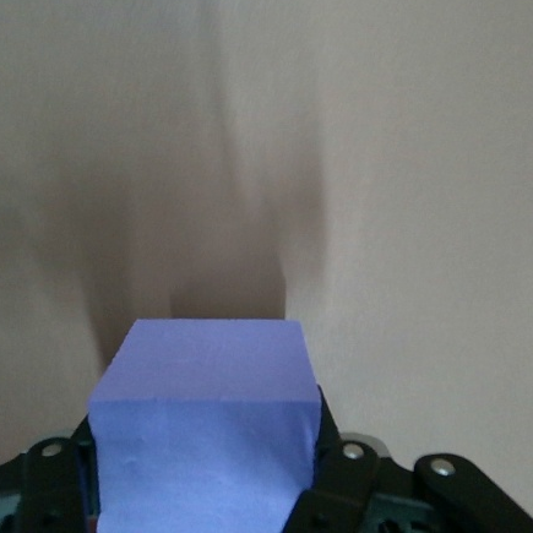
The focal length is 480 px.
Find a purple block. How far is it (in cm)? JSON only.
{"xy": [204, 407], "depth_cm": 11.0}
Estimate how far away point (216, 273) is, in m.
0.178
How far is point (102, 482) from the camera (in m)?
0.114
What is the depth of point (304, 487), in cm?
11.3
